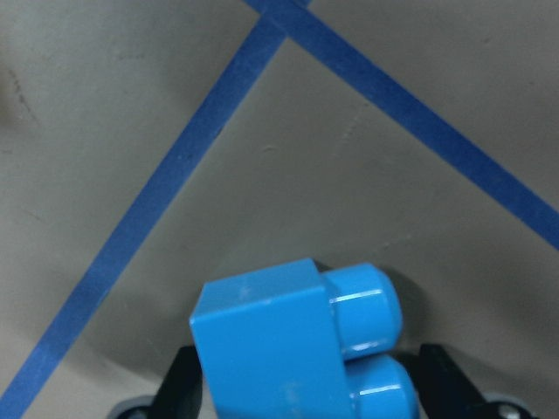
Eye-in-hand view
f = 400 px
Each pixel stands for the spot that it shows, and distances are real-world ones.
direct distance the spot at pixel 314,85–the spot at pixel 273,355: 8 centimetres
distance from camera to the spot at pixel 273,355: 11 centimetres
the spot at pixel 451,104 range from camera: 13 centimetres
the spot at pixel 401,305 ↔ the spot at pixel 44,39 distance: 14 centimetres
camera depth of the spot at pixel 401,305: 14 centimetres
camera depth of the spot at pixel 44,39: 12 centimetres
